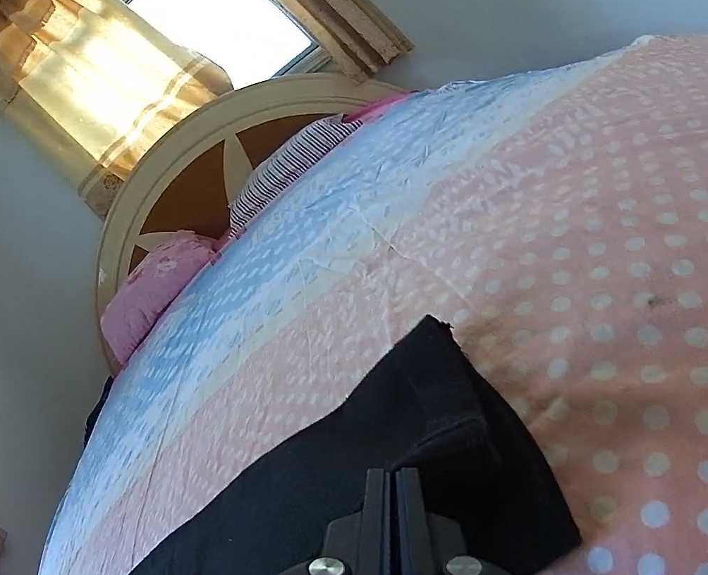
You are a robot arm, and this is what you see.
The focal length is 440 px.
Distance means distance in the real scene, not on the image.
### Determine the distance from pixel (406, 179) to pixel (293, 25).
1.69 metres

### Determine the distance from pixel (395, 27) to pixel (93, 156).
1.48 metres

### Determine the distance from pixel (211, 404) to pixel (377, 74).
1.76 metres

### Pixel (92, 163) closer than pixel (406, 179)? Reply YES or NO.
NO

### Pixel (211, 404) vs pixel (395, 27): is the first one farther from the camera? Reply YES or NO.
NO

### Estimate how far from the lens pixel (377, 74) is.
1.82 metres

